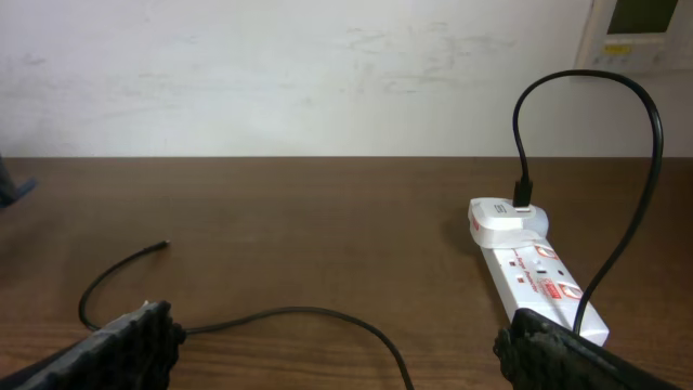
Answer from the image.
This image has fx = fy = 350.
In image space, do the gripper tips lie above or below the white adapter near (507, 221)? Below
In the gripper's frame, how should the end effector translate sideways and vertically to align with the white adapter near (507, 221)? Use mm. Right 159 mm, down 96 mm
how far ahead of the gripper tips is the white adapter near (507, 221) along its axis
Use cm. 23.0 cm
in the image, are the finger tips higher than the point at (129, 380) Yes
